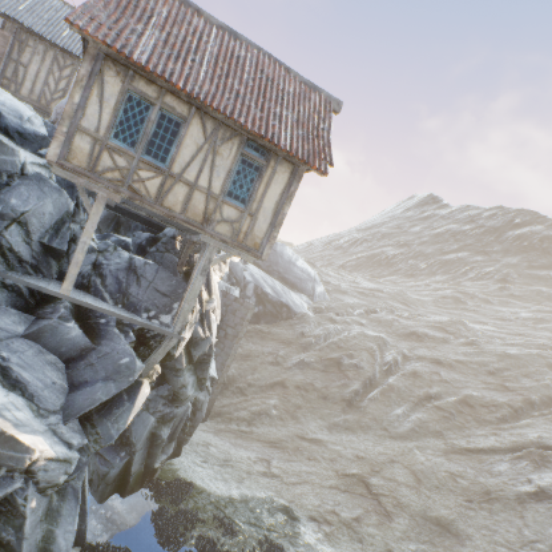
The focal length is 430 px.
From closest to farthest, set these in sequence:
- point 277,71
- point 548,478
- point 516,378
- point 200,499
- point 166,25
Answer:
1. point 166,25
2. point 277,71
3. point 200,499
4. point 548,478
5. point 516,378

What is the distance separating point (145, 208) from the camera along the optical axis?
40.4ft

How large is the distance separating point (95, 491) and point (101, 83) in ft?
42.6

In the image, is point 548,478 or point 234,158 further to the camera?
point 548,478

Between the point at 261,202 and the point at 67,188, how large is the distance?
5.96 m

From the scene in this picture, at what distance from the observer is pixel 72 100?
10510 millimetres

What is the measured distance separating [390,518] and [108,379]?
14814 mm

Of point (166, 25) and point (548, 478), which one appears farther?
point (548, 478)

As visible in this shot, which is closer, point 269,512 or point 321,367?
point 269,512

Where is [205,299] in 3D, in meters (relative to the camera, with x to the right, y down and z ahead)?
(-2.95, 1.02, 17.27)

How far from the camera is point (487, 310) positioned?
66.9m

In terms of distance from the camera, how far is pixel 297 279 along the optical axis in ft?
160

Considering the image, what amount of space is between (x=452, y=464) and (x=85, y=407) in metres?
21.3

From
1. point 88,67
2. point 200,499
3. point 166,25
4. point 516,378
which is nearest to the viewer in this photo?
point 88,67

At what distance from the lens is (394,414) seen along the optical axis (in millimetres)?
28540

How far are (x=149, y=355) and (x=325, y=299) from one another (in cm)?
3947

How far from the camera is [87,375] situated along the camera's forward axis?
10.9m

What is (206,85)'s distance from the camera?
1178 centimetres

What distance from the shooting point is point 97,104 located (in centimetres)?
1073

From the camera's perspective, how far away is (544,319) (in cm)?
5929

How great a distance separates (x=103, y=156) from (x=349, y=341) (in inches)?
1172

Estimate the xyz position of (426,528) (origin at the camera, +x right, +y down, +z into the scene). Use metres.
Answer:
(6.71, 11.41, 18.69)

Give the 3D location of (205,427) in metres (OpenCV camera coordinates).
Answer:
(-4.22, 9.00, 24.13)
